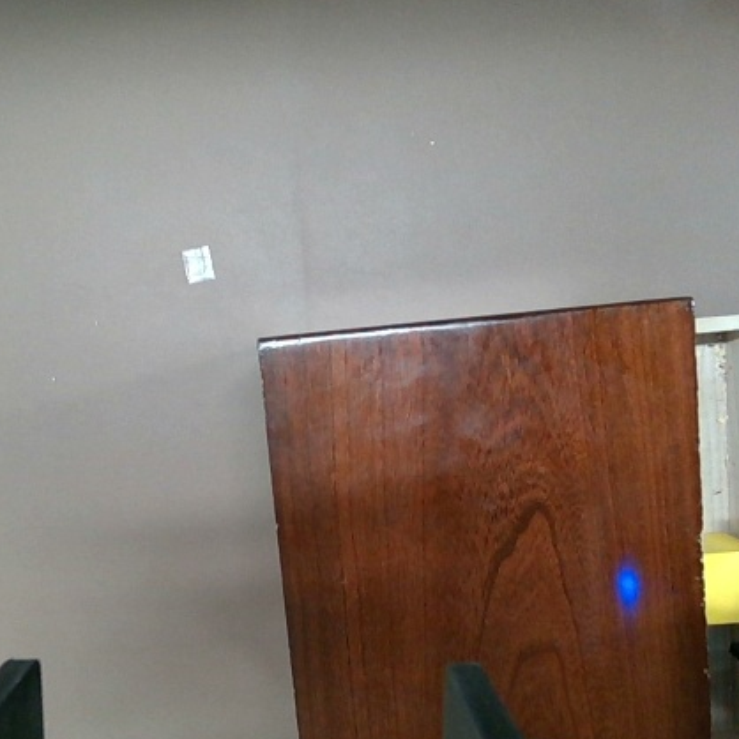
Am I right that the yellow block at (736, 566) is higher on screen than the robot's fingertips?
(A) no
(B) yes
B
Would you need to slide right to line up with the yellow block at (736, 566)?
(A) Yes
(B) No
A
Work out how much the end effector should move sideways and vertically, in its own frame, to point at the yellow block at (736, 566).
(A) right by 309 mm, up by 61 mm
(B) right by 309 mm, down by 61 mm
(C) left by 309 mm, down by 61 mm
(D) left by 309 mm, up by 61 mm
B
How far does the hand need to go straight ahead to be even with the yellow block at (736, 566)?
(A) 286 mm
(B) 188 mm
A
